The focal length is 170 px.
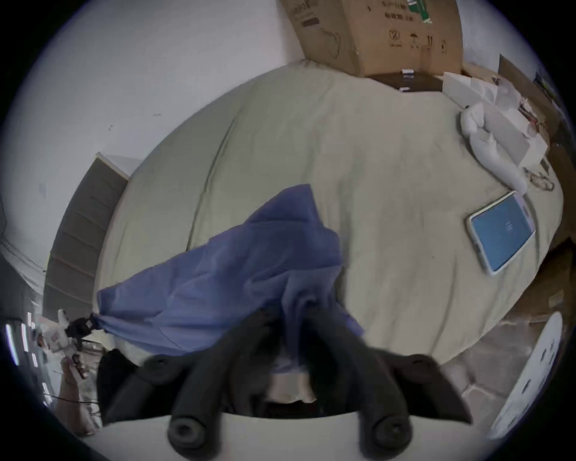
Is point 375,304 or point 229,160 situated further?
point 229,160

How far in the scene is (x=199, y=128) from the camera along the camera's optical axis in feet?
1.747

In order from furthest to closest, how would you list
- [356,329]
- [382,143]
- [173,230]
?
[173,230]
[382,143]
[356,329]

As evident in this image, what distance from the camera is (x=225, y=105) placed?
0.551m

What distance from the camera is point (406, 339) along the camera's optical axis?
0.107 meters

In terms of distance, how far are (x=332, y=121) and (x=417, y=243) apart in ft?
0.810

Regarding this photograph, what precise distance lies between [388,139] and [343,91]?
220 millimetres

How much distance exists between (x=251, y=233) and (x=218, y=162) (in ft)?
0.729

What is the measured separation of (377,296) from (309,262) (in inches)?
2.93

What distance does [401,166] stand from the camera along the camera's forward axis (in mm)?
180

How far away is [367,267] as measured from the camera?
0.149 m

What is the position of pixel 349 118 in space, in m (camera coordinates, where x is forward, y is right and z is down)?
(0.252, 0.111, -0.204)

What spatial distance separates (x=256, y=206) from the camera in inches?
9.12

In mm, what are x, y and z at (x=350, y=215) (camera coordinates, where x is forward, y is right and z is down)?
(179, 68, -17)

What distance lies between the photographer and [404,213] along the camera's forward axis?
15.7 centimetres

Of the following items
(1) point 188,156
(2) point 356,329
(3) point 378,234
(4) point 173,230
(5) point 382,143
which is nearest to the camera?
(2) point 356,329

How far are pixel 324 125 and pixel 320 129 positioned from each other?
1.5 cm

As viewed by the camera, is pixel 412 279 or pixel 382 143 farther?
pixel 382 143

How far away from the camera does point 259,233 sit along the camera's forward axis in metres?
0.196

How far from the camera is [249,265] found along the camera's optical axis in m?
0.186

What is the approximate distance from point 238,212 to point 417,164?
10.25 inches

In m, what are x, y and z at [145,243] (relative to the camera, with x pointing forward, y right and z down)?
(0.323, -0.352, 0.032)

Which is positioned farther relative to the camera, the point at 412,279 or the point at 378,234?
the point at 378,234
